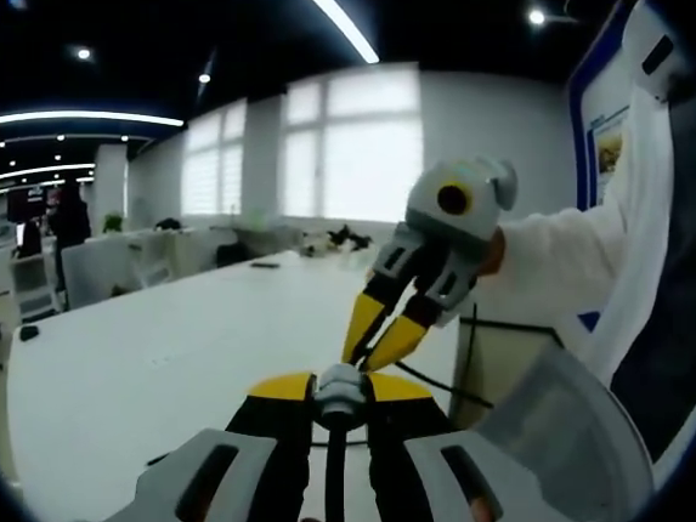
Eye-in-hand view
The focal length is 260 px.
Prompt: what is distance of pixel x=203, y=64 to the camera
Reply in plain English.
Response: Looks like 2.13 m.

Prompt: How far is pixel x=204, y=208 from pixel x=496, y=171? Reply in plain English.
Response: roughly 4.00 m

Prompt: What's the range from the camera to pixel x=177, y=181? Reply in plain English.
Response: Pixel x=177, y=181 sits about 3.54 m away.

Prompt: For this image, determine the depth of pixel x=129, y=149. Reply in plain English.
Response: It's about 3.70 m away.

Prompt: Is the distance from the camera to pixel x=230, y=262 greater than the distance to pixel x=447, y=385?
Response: yes

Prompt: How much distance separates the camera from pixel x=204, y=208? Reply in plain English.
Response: The depth is 3.38 m.

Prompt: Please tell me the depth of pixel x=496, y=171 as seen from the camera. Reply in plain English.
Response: It's roughly 0.17 m from the lens.

